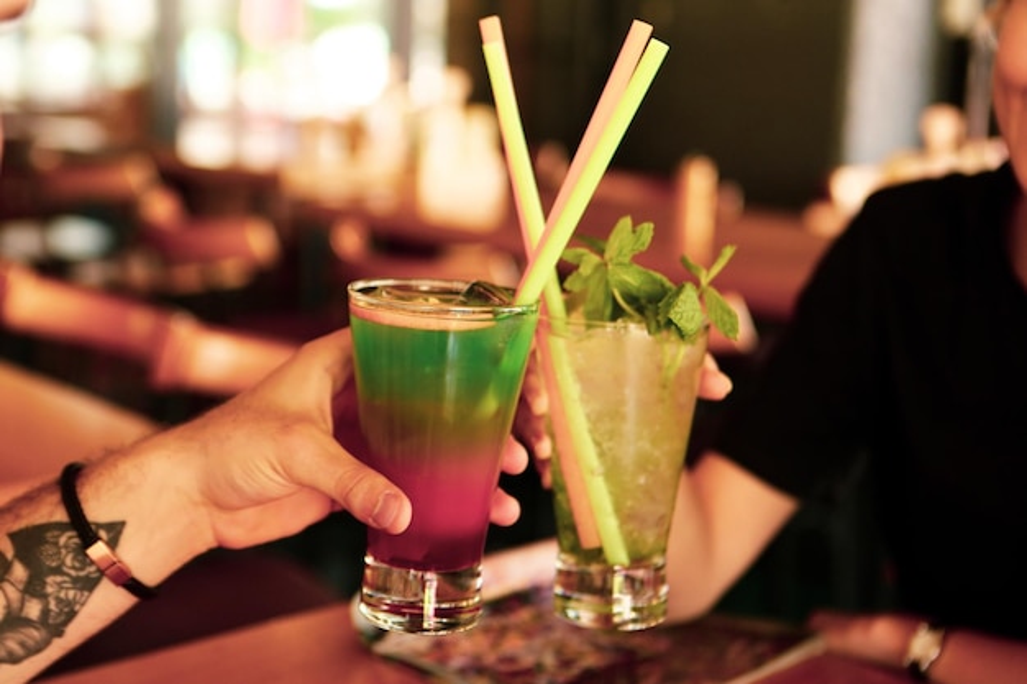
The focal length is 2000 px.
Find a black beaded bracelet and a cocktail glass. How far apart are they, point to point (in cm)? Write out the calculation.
Black beaded bracelet: at (94, 540), depth ≈ 91.6 cm
Cocktail glass: at (433, 437), depth ≈ 81.6 cm
Offset in the image plane ≈ 16.8 cm
Depth offset = 91.6 − 81.6 = 10.0 cm
Total distance = √(offset in the image plane² + depth offset²) = √(16.8² + 10.0²) = 19.6 cm
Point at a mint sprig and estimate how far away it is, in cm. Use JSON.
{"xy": [645, 287], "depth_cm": 86.4}
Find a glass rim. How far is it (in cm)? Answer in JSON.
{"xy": [432, 307], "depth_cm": 80.3}
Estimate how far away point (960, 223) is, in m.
1.173
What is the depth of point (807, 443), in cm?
117.9
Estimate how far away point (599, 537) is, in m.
0.874
